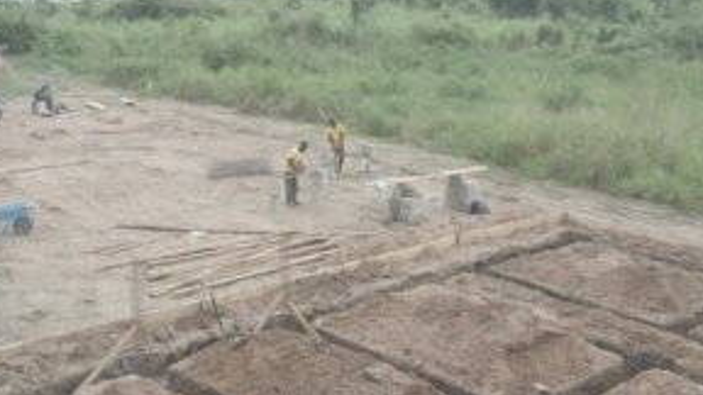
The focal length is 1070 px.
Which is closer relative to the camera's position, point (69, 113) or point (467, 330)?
point (467, 330)

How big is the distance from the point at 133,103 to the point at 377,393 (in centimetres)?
1906

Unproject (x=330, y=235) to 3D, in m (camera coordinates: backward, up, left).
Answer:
(-14.50, -0.51, 0.29)

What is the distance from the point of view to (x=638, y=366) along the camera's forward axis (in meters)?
10.7

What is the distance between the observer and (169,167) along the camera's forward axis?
1931 centimetres

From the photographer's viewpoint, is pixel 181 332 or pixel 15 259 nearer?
pixel 181 332

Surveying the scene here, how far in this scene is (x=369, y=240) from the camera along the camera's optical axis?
45.6 ft

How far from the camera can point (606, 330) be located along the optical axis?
11215 millimetres

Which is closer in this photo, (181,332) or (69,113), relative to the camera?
(181,332)

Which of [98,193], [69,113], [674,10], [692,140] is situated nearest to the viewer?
[98,193]

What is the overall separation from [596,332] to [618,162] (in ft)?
27.1

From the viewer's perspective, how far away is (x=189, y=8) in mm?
46379

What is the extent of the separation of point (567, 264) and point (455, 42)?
2086 cm

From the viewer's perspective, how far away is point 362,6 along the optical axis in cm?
3992

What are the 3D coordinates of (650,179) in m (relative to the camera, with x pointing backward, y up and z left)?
(-18.26, 0.31, -4.97)

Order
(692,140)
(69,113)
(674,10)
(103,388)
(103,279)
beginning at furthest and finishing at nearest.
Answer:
(674,10) > (69,113) > (692,140) > (103,279) > (103,388)

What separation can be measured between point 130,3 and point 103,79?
16036 millimetres

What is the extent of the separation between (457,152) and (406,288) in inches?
372

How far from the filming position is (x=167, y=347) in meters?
10.2

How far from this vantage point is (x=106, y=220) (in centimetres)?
1521

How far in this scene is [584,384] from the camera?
390 inches

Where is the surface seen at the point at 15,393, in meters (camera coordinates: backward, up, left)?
(-9.06, -1.68, 2.87)

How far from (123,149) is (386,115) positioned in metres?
5.98
